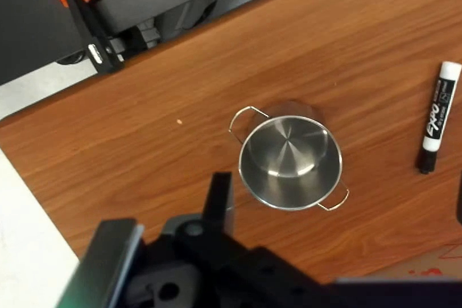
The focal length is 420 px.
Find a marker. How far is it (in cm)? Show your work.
Position in the image: (440, 108)
Opposite edges: (422, 173), (452, 62)
Apparent span = sqrt((452 - 422)^2 + (173 - 62)^2) = 115 px
Real span ≈ 12.3 cm
Depth = focal length * real span / apparent span = 420 * 12.3 / 115 = 44.9 cm
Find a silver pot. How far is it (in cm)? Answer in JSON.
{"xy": [290, 162], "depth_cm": 46.0}
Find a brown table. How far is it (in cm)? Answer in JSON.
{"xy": [395, 17], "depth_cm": 41.6}
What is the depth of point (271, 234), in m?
0.494
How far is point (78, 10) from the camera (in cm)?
39.7
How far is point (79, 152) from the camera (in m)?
0.455
